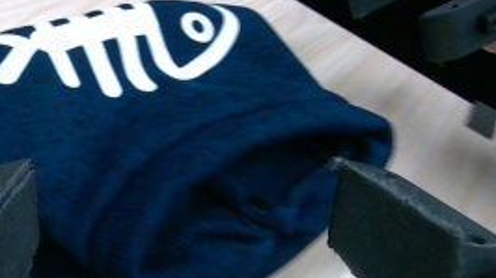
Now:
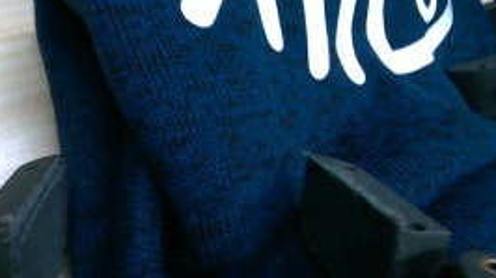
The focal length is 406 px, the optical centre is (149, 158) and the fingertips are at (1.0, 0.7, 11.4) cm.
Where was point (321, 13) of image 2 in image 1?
[105, 61]
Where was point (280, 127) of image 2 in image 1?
[73, 124]
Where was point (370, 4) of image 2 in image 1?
[150, 45]
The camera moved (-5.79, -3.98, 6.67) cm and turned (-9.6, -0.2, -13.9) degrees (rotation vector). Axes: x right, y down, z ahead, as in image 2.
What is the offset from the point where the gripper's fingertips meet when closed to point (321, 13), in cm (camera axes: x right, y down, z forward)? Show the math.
Match in image 1: (105, 61)
Lens distortion: small
Corrected for the turn = (105, 61) rotated by (9.6, 0.2, 13.9) degrees = (138, -22)
Shift in x = 138 - 321 = -183 px
Pixels from centre = 138 - 149 = -11 px
Depth = (focal length * move right - pixels from centre * move ahead) / shift = (406 * (-5.79) - (-11) * 6.67) / (-183) = (-2350.74 - (-73.37)) / (-183) = -2277.37 / (-183) = 12.4 cm
Right of the camera = (x - centre x) * depth / focal length = (321 - 149) * 12.4 / 406 = 5.3 cm
Down from the camera = (y - centre y) * depth / focal length = (13 - 158) * 12.4 / 406 = -4.4 cm
From the fingertips = (right, down, depth) - fingertips = (5.3, -4.4, 12.4) - (1.0, 0.7, 11.4) = (4.3, -5.1, 1.0) cm
Would the fingertips close on that exact spot? no
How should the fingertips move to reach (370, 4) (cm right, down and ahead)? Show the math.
Match in image 1: (150, 45)
Lens distortion: small
Corrected for the turn = (150, 45) rotated by (9.6, 0.2, 13.9) degrees = (189, -28)
Shift in x = 189 - 370 = -181 px
Pixels from centre = 189 - 149 = 40 px
Depth = (focal length * move right - pixels from centre * move ahead) / shift = (406 * (-5.79) - 40 * 6.67) / (-181) = (-2350.74 - 266.8) / (-181) = -2617.54 / (-181) = 14.5 cm
Right of the camera = (x - centre x) * depth / focal length = (370 - 149) * 14.5 / 406 = 7.9 cm
Down from the camera = (y - centre y) * depth / focal length = (4 - 158) * 14.5 / 406 = -5.5 cm
From the fingertips = (right, down, depth) - fingertips = (7.9, -5.5, 14.5) - (1.0, 0.7, 11.4) = (6.9, -6.2, 3.1) cm
Would the fingertips close on that exact spot? no
